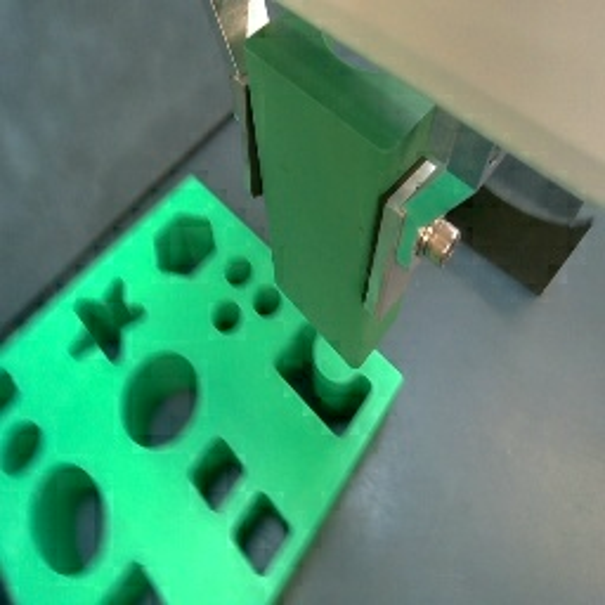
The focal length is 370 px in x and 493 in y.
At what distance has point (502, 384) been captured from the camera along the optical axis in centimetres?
30.3

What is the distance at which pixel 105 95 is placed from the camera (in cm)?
37.0

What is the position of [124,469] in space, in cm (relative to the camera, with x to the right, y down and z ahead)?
(-10.7, 7.7, 23.0)

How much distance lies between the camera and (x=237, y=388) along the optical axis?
25.2 centimetres

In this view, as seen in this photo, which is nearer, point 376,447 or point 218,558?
point 218,558

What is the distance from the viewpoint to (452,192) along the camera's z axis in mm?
96

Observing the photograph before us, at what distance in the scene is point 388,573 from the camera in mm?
248

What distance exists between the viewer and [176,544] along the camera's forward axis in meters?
0.212

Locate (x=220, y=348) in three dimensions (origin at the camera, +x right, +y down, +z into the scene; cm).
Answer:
(-5.3, 2.3, 26.5)

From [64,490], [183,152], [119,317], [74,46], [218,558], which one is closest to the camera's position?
[218,558]

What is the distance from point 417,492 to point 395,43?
25.5cm

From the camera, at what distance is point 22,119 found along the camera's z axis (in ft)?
1.081

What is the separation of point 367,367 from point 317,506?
0.255 ft

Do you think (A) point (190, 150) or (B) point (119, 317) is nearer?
(B) point (119, 317)

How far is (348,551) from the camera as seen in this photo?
25.4 cm

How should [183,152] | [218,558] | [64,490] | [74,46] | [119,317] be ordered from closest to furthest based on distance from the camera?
1. [218,558]
2. [64,490]
3. [119,317]
4. [74,46]
5. [183,152]

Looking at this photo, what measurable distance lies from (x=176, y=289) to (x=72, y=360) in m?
0.081

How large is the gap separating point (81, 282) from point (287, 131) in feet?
0.782

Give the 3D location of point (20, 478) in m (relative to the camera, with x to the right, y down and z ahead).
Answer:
(-0.171, 0.081, 0.228)

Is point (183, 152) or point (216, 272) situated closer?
point (216, 272)

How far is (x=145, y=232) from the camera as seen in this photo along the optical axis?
0.312 m

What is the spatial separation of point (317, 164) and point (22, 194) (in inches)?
13.14

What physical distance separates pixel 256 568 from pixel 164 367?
125 mm
